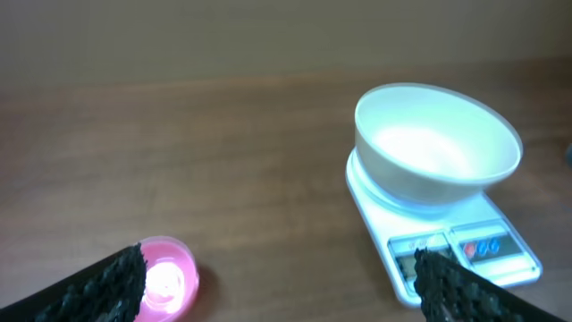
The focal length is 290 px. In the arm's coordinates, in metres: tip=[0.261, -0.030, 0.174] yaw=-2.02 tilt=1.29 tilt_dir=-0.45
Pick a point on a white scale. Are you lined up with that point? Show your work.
White scale: at (466, 229)
Where the gripper would land if lowered vertically: below the image
Error right in the image: about 0.195 m
Error up in the image: about 0.133 m
Image right, in the arm's axes = (cos(yaw), sin(yaw)) = (cos(-2.02), sin(-2.02)) = (-0.434, -0.901)
Image up, in the arm's axes = (-sin(yaw), cos(yaw)) = (0.901, -0.434)
Move = error right * image right + error up * image up = 0.195 * (-0.434, -0.901) + 0.133 * (0.901, -0.434) = (0.035, -0.233) m
New position = tip + move = (0.261, -0.030) + (0.035, -0.233) = (0.296, -0.263) m
Distance to move = sqrt(0.035^2 + (-0.233)^2) = 0.236 m
Lined up (within 0.02 m)? 0.236 >= 0.02, so no
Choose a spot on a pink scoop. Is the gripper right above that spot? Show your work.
Pink scoop: at (172, 282)
Where the gripper would land if lowered vertically: below the image
Error right in the image: about -0.102 m
Error up in the image: about 0.074 m
Image right, in the arm's axes = (cos(yaw), sin(yaw)) = (cos(-2.02), sin(-2.02)) = (-0.434, -0.901)
Image up, in the arm's axes = (-sin(yaw), cos(yaw)) = (0.901, -0.434)
Move = error right * image right + error up * image up = -0.102 * (-0.434, -0.901) + 0.074 * (0.901, -0.434) = (0.111, 0.060) m
New position = tip + move = (0.261, -0.030) + (0.111, 0.060) = (0.372, 0.030) m
Distance to move = sqrt(0.111^2 + 0.060^2) = 0.126 m
Lined up (within 0.02 m)? 0.126 >= 0.02, so no
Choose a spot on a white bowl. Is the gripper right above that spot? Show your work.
White bowl: at (440, 146)
Where the gripper would land if lowered vertically: below the image
Error right in the image: about 0.200 m
Error up in the image: about 0.242 m
Image right, in the arm's axes = (cos(yaw), sin(yaw)) = (cos(-2.02), sin(-2.02)) = (-0.434, -0.901)
Image up, in the arm's axes = (-sin(yaw), cos(yaw)) = (0.901, -0.434)
Move = error right * image right + error up * image up = 0.200 * (-0.434, -0.901) + 0.242 * (0.901, -0.434) = (0.131, -0.285) m
New position = tip + move = (0.261, -0.030) + (0.131, -0.285) = (0.392, -0.315) m
Distance to move = sqrt(0.131^2 + (-0.285)^2) = 0.314 m
Lined up (within 0.02 m)? 0.314 >= 0.02, so no
